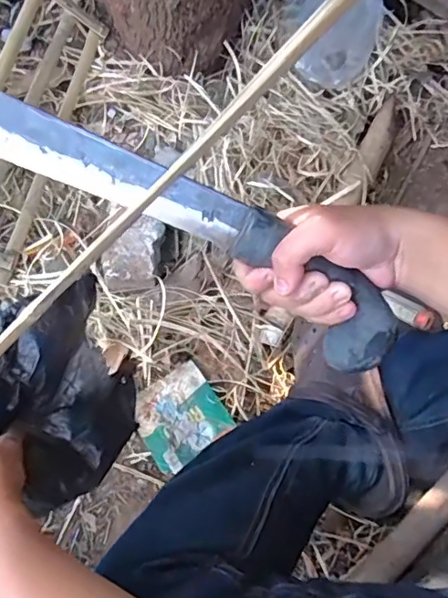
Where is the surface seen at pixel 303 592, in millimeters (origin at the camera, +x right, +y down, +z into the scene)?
(58, 218, 407)

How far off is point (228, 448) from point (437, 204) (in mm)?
590

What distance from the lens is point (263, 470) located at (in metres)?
0.551

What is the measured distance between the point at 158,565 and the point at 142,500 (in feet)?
1.056

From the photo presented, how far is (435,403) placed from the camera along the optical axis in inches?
26.06

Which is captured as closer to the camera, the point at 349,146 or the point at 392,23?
the point at 349,146

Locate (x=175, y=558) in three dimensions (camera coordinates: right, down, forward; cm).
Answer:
(-3.6, 18.7, 38.5)

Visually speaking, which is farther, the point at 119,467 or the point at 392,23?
the point at 392,23

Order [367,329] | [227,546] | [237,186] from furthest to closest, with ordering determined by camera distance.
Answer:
[237,186]
[227,546]
[367,329]

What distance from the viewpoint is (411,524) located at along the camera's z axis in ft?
2.223

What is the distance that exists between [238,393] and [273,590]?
1.098ft

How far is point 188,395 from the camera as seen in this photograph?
28.62 inches

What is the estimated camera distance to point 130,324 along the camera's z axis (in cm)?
74.3

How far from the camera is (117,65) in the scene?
0.881 metres

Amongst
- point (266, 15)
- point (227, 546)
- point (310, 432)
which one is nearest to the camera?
point (227, 546)

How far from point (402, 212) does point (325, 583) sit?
0.304 meters

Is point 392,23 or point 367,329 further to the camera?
point 392,23

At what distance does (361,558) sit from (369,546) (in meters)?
0.017

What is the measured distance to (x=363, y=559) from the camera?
67.6 cm

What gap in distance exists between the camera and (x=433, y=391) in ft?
2.156

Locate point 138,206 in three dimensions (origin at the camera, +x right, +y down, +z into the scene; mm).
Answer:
(-58, -62, 339)

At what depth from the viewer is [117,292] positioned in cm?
74.3

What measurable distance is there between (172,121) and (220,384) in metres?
0.450
